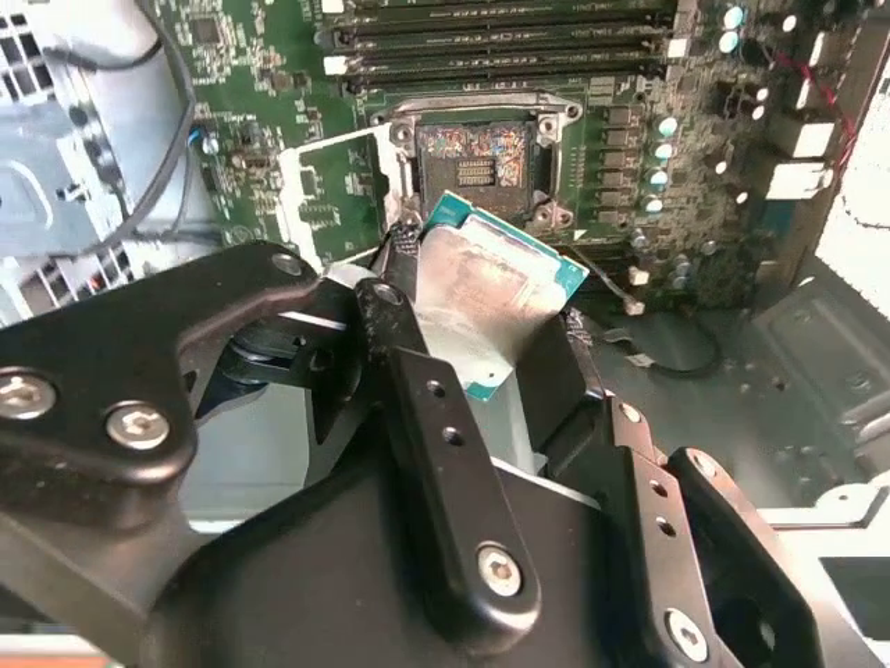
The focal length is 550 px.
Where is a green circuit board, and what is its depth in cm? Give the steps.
Pixel: (579, 118)
Edge pixels: (202, 154), (754, 154)
Size in the image = 754 − 202 = 552 px
Physical size ≈ 27.8 cm
Distance from the camera = focal length × physical size ÷ size in the image = 550 × 27.8 ÷ 552 = 27.7 cm
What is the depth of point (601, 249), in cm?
30.7
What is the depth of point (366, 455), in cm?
7.9
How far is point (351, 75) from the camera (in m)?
0.25
